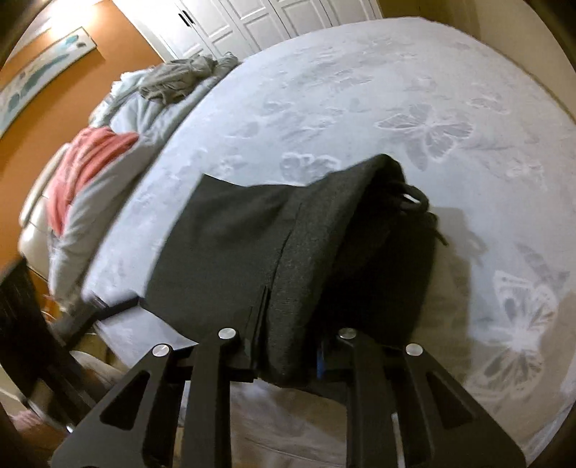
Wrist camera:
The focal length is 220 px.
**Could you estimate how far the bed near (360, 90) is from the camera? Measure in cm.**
34.4 cm

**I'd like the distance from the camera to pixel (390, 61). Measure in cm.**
37.8 cm

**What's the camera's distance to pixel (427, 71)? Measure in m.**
0.301 m

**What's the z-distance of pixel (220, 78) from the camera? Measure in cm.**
103.4 cm

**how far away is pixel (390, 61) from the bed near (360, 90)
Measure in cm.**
19.2 cm

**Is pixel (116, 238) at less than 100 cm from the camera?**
Yes

